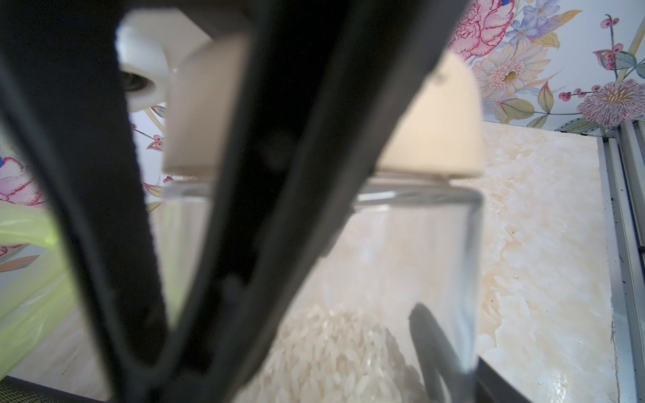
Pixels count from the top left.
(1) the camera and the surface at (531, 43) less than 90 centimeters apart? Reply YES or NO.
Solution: YES
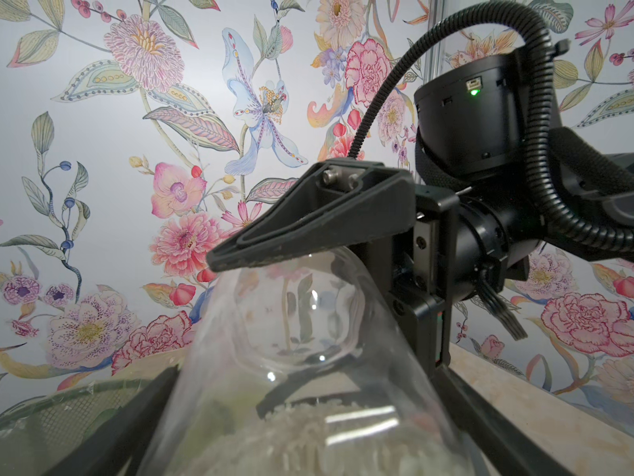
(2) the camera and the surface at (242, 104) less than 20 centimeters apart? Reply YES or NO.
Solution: NO
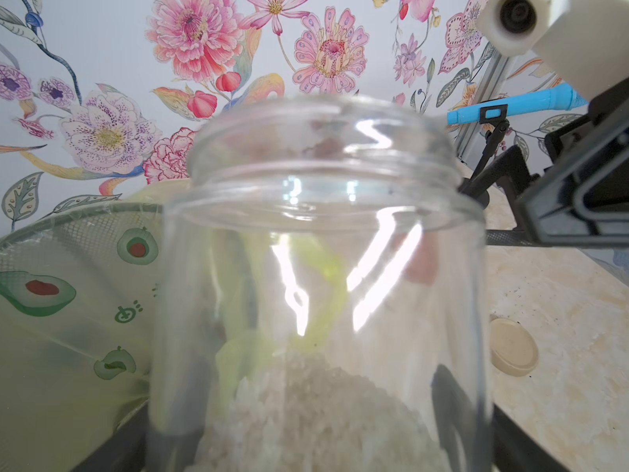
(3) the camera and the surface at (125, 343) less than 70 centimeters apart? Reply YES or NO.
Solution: YES
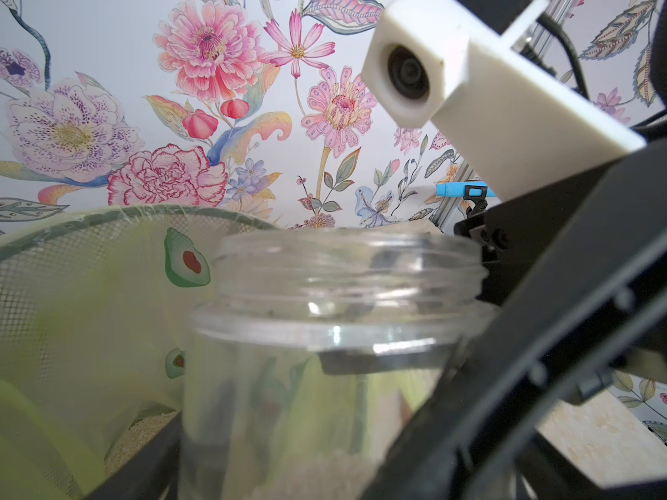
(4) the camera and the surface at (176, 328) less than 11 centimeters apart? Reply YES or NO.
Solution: NO
